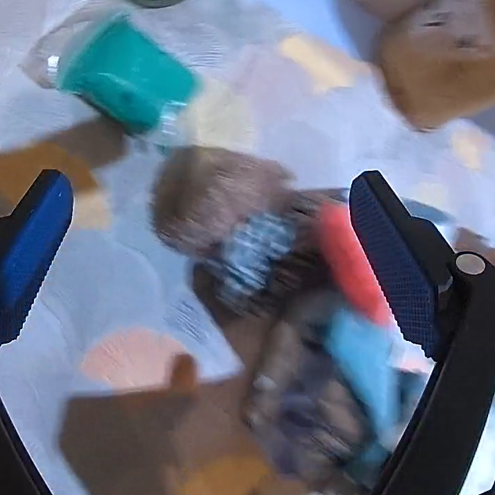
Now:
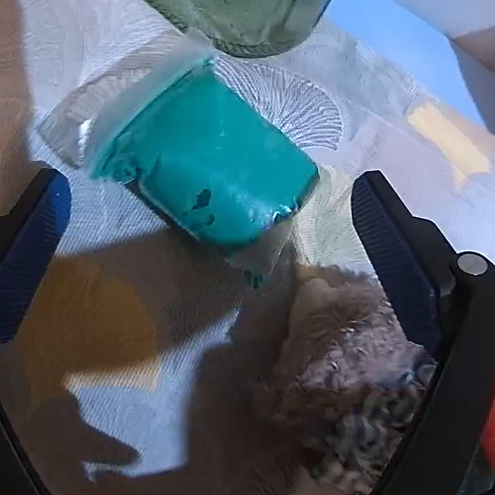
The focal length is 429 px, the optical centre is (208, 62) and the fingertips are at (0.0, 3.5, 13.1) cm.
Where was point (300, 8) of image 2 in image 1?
out of view
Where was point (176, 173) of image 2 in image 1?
[108, 84]
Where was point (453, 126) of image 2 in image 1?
[317, 51]
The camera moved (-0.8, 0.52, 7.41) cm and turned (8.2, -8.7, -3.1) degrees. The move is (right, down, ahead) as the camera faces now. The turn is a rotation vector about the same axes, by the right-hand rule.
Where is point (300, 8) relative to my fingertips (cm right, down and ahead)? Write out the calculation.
In image 1: out of view, so can't triangulate
Estimated depth ≈ 15.7 cm
Right of the camera = (x − centre x) × depth ÷ focal length = (300 − 208) × 15.7 ÷ 429 = 3.4 cm
Down from the camera = (y − centre y) × depth ÷ focal length = (8 − 62) × 15.7 ÷ 429 = -2.0 cm
Offset = (right, down, depth) − fingertips = (3.4, -2.0, 15.7) − (0.0, 3.5, 13.1) = (3.4, -5.5, 2.6) cm
Between the fingers? no
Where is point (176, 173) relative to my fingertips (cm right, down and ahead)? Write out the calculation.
In image 1: (108, 84)
Lens distortion: too large to triangulate
Estimated depth ≈ 10.4 cm
Right of the camera = (x − centre x) × depth ÷ focal length = (176 − 208) × 10.4 ÷ 429 = -0.8 cm
Down from the camera = (y − centre y) × depth ÷ focal length = (173 − 62) × 10.4 ÷ 429 = 2.7 cm
Offset = (right, down, depth) − fingertips = (-0.8, 2.7, 10.4) − (0.0, 3.5, 13.1) = (-0.8, -0.8, -2.7) cm
Between the fingers? maybe
